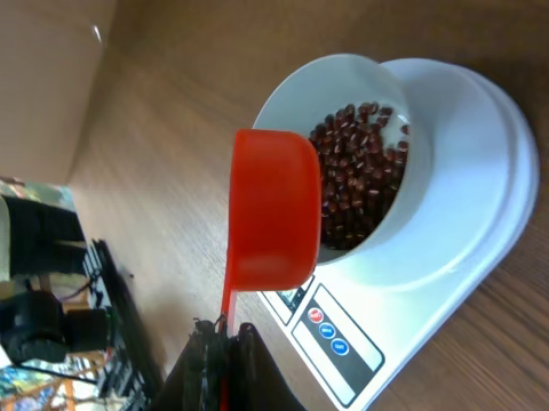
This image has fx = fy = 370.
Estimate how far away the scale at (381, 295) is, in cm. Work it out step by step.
Physical size ≈ 22.1 cm
Edge pixels: (323, 389), (487, 80)
Apparent size = √((487 - 323)² + (389 - 80)²) = 350 px
Distance = focal length · physical size / apparent size = 370 · 22.1 / 350 = 23.4 cm
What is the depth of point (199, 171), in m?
0.466
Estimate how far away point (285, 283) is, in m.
0.105
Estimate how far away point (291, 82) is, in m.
0.234
